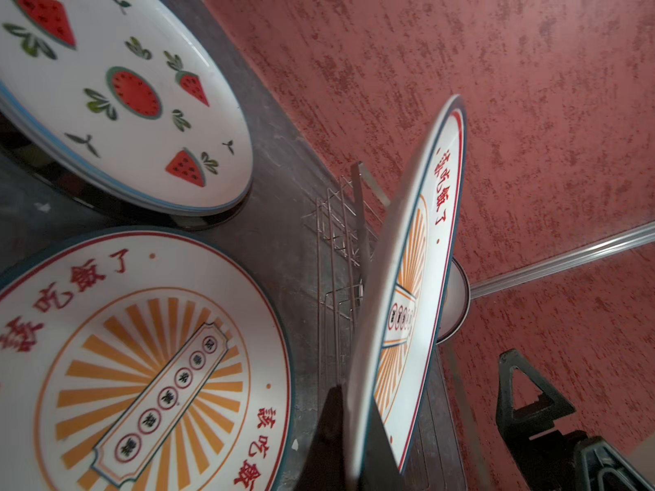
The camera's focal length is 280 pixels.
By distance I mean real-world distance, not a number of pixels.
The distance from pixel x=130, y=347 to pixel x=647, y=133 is 89.4 cm.
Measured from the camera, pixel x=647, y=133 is 51.5 cm away.
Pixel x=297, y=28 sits 45.8 cm from the camera.
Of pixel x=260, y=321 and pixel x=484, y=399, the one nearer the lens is pixel x=260, y=321.
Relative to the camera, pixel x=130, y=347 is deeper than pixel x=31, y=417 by 4.1 cm.
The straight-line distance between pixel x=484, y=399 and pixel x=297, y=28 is 93.8 cm.
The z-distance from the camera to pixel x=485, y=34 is 43.2 cm.
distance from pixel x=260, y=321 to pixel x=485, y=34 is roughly 53.4 cm
